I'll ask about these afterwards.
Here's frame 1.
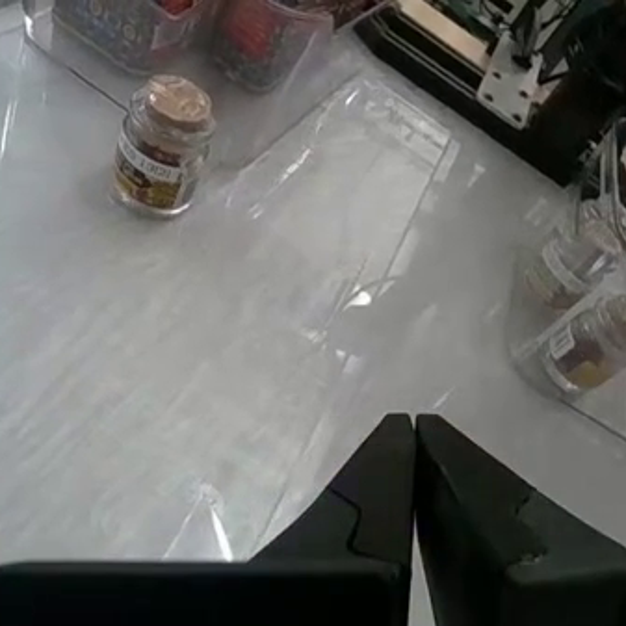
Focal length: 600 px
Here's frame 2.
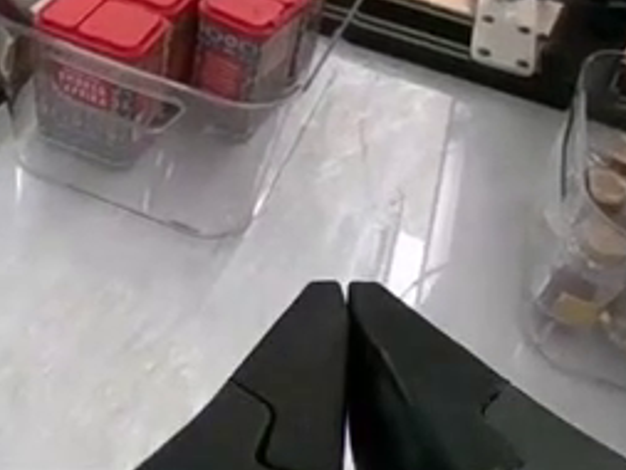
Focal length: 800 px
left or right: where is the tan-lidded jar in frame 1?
left

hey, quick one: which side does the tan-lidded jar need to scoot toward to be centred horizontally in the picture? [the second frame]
left

